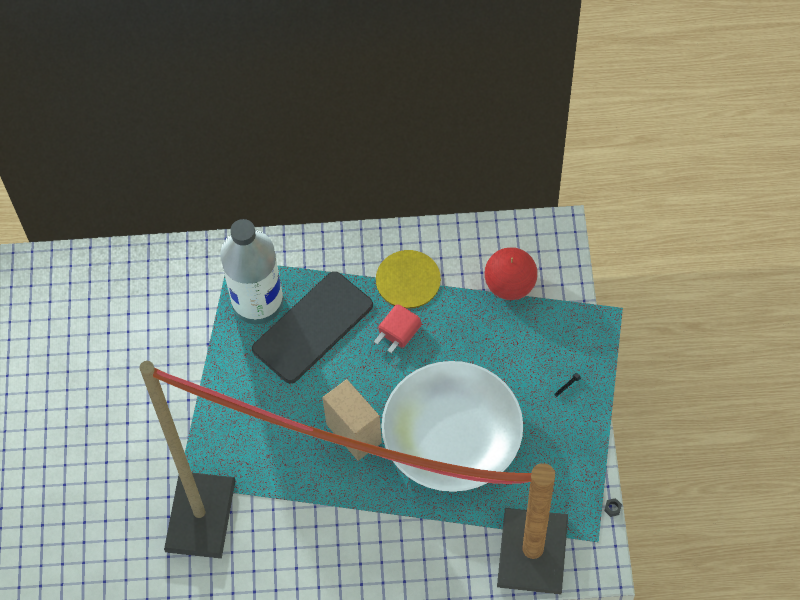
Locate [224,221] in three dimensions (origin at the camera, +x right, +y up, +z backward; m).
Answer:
(-0.281, 0.126, -2.747)

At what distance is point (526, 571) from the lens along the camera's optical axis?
6.836ft

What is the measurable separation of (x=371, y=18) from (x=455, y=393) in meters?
0.517

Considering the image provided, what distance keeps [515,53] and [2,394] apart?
0.837 metres

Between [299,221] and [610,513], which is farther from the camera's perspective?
[299,221]

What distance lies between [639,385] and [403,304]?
2.634ft

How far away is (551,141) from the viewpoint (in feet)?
8.523

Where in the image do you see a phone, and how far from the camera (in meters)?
[312, 327], 2.250 meters

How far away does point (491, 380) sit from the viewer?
218.8 centimetres

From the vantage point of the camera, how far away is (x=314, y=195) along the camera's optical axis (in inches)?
106.04

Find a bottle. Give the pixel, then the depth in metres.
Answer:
[251, 273], 2.143 metres

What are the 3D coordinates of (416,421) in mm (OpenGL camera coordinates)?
(21, -155, -2190)

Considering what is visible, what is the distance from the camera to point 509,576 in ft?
6.828

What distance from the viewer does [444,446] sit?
85.55 inches

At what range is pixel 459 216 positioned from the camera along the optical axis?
233.3cm

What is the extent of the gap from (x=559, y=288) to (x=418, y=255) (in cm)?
19.3

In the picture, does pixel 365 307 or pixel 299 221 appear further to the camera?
pixel 299 221

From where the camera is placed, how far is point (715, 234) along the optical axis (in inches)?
121.16

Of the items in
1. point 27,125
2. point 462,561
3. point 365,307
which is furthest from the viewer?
point 27,125
